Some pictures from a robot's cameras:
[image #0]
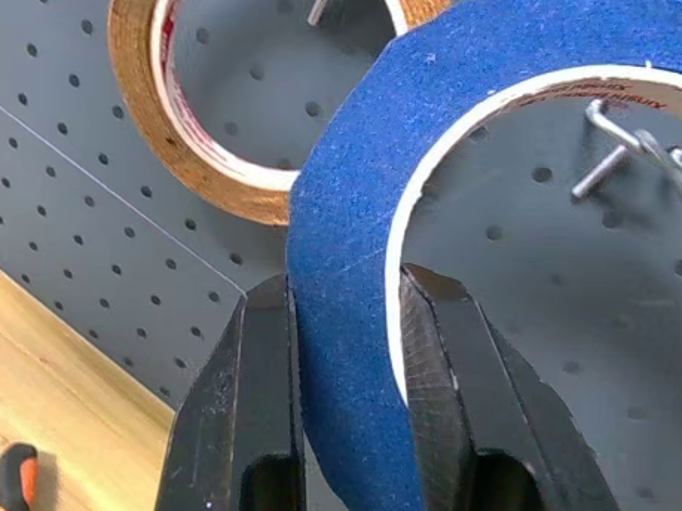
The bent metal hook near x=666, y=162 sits 15.6 cm from the camera.
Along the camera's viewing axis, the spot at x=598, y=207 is 17.1 cm out.
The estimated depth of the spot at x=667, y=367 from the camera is 18.5 cm.
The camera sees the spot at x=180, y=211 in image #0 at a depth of 23.4 cm.
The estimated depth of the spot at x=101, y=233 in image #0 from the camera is 25.8 cm.
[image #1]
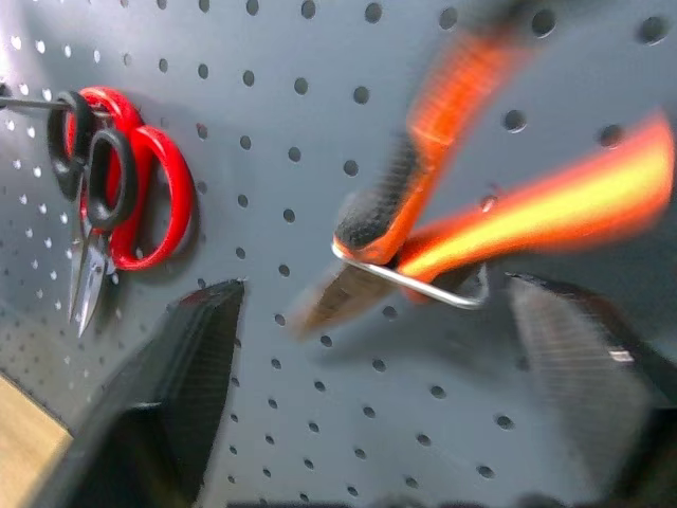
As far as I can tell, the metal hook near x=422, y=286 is 12.0 cm from the camera.
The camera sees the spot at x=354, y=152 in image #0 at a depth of 9.5 cm.
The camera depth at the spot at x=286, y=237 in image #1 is 16.7 cm.
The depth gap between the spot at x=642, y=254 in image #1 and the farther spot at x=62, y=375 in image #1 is 21.4 cm.
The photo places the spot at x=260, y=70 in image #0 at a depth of 19.5 cm.
